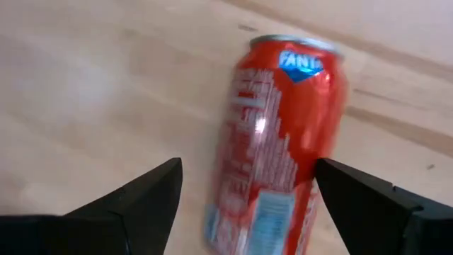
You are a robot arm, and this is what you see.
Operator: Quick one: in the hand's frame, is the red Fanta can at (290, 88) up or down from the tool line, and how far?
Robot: up 1.4 in
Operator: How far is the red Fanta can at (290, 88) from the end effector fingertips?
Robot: roughly 1.6 in
